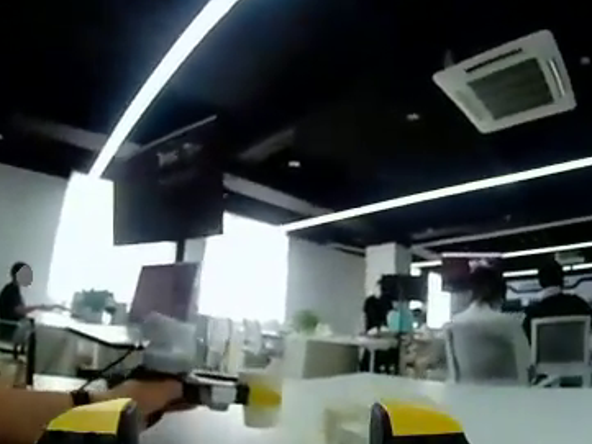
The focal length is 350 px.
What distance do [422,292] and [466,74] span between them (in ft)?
10.692

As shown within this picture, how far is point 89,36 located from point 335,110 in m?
2.446

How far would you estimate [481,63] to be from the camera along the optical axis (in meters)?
1.989

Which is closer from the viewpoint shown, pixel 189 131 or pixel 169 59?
pixel 189 131

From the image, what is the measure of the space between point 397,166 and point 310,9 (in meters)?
2.541

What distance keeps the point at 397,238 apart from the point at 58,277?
594.6cm

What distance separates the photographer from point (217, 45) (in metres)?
2.598

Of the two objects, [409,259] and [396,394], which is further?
[409,259]

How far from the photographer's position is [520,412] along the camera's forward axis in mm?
605

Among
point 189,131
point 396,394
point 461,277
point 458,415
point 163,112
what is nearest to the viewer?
point 458,415

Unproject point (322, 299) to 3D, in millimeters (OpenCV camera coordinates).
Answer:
(511, 1436, 6418)

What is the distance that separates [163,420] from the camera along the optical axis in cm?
53.1

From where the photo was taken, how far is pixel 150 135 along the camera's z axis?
3972mm

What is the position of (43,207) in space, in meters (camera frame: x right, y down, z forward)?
(-3.728, -0.294, 4.183)

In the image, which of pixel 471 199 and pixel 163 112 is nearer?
pixel 163 112

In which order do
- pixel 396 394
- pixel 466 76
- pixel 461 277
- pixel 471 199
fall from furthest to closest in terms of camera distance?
pixel 471 199
pixel 461 277
pixel 466 76
pixel 396 394

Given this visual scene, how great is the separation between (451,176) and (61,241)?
5.608 meters

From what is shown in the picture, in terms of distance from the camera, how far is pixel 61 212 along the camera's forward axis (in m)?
4.366

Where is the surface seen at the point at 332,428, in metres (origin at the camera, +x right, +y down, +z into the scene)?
(0.055, 0.267, 0.394)

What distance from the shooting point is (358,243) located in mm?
6762

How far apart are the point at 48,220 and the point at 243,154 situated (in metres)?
3.080

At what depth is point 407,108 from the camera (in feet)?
10.545

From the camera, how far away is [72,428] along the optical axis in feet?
0.231
